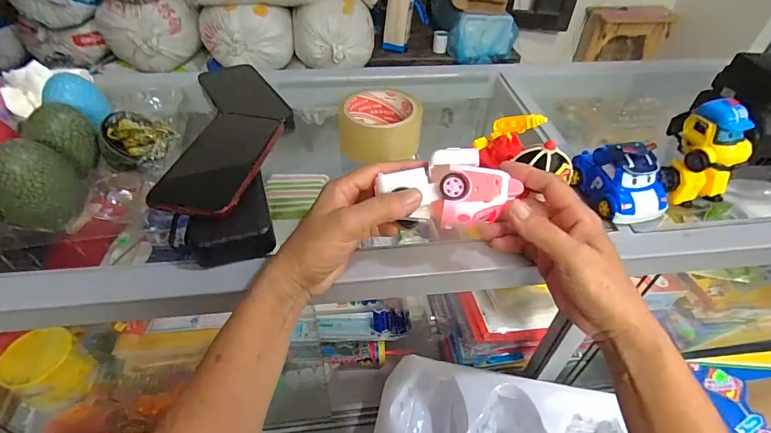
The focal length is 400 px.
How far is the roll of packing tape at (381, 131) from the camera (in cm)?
47.6
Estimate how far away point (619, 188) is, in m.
0.377
